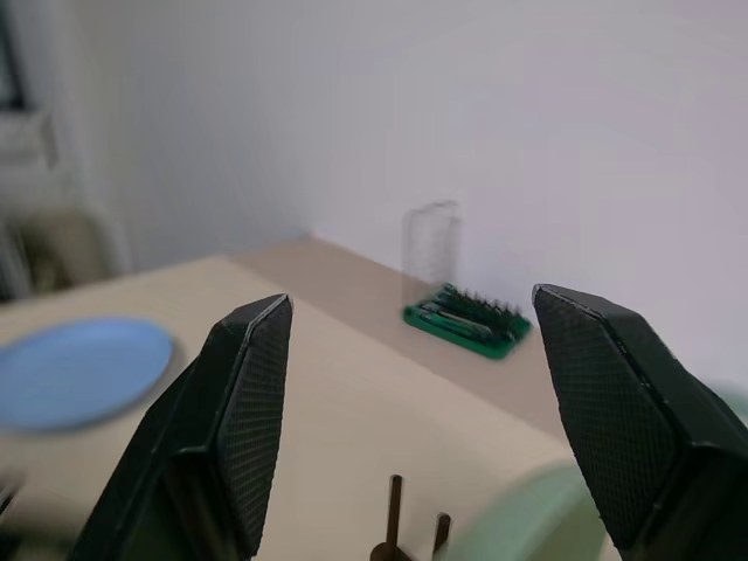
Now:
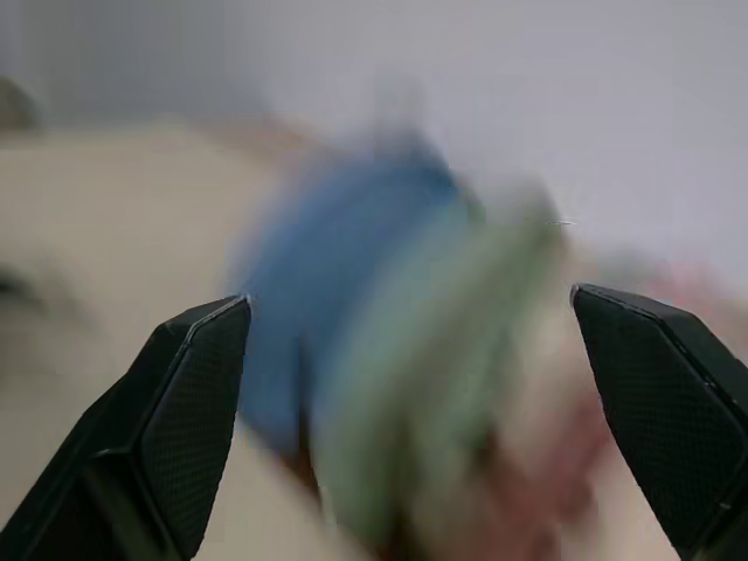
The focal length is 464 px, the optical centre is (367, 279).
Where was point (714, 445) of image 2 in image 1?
on the gripper
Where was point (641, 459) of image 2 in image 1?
on the gripper
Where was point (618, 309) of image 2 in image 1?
on the gripper
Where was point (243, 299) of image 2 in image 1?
on the gripper
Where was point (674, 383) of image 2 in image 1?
on the gripper
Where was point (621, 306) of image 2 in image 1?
on the gripper
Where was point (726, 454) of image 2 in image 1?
on the gripper
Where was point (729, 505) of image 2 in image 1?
on the gripper
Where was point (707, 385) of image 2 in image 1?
on the gripper
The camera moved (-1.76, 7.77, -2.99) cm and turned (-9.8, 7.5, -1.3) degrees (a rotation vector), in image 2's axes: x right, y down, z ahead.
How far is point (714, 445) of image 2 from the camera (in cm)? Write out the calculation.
Match in image 1: it moves with the camera, so can't triangulate
Depth by eye ≈ 6.1 cm
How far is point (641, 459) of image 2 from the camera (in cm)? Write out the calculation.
Match in image 1: it moves with the camera, so can't triangulate
Depth by eye ≈ 7.8 cm
